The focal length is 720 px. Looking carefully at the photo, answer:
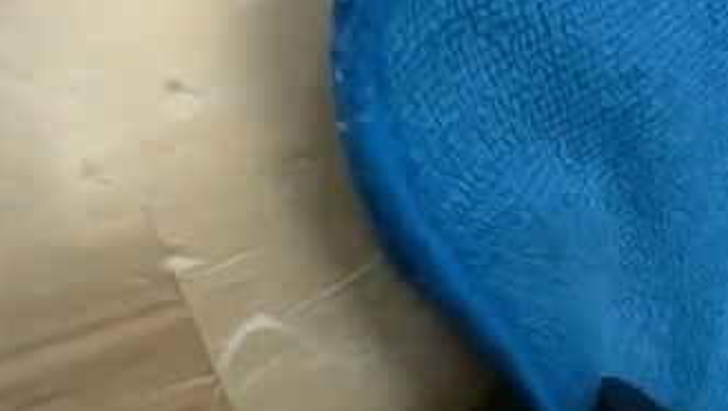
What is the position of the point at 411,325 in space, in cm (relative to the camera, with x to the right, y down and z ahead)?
(0.6, 1.4, 8.3)

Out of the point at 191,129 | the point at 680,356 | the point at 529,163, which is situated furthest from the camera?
the point at 680,356

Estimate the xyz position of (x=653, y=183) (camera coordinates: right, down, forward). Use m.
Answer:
(0.042, -0.003, 0.099)

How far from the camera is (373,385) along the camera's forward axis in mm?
81

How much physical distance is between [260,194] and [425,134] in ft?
0.07

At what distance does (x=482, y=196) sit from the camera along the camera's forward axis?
0.08m

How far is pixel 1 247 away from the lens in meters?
0.06

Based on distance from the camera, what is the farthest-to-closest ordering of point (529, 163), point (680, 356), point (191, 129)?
point (680, 356), point (529, 163), point (191, 129)

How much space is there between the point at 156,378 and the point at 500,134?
46 millimetres

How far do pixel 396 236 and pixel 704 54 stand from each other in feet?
0.19

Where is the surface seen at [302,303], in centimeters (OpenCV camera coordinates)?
(-0.6, 1.0, 7.5)

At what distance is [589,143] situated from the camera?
92mm

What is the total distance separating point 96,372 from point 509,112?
5.2 cm

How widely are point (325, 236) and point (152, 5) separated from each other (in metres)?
0.03

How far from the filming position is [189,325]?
0.226ft

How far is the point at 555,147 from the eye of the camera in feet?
0.29

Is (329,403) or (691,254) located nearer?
(329,403)

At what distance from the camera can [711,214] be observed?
10.7 cm

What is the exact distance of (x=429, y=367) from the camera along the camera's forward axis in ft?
0.28

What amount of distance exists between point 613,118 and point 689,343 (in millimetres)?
42

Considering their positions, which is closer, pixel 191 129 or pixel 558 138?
pixel 191 129

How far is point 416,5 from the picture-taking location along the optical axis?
3.13 inches

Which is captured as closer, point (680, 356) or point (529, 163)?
point (529, 163)
